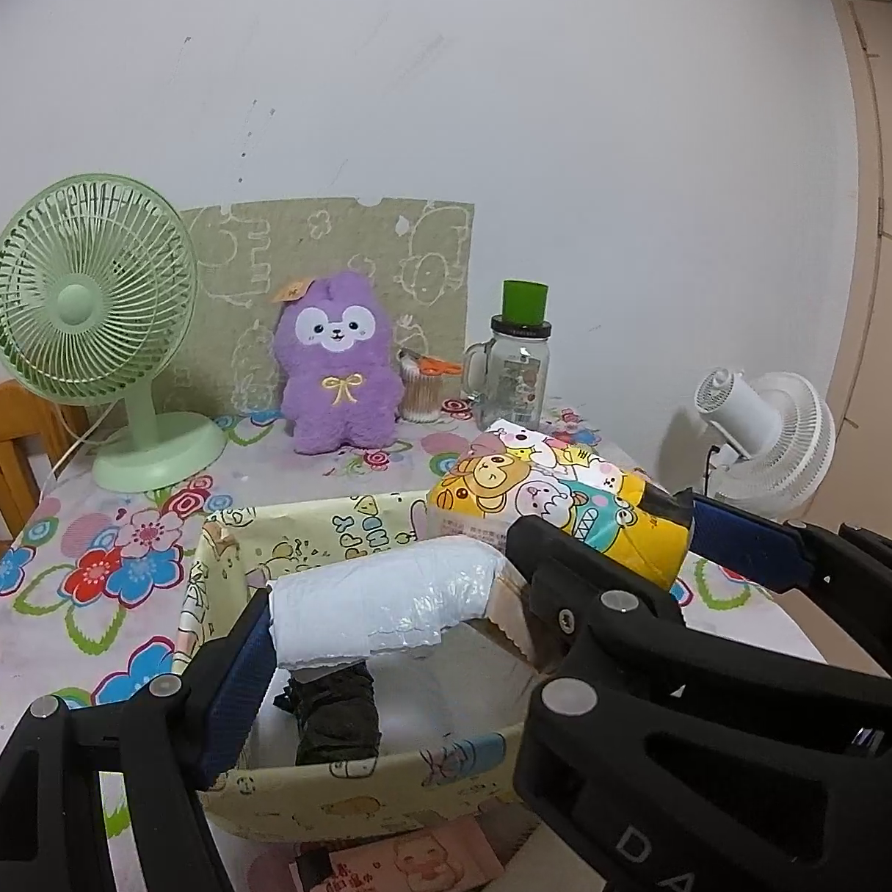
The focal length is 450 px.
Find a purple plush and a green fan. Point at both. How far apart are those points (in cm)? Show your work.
Purple plush: at (332, 338), depth ≈ 47.5 cm
Green fan: at (92, 272), depth ≈ 26.6 cm
Difference in the image plane ≈ 17.0 cm
Depth difference = 47.5 - 26.6 = 20.9 cm
Total distance = √(difference in the image plane² + depth difference²) = √(17.0² + 20.9²) = 26.9 cm
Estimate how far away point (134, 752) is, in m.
0.05
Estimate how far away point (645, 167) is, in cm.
51.7
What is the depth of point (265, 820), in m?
0.12
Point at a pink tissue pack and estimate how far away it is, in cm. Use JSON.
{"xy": [439, 851], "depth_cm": 15.5}
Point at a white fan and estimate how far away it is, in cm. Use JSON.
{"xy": [777, 427], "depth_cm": 58.6}
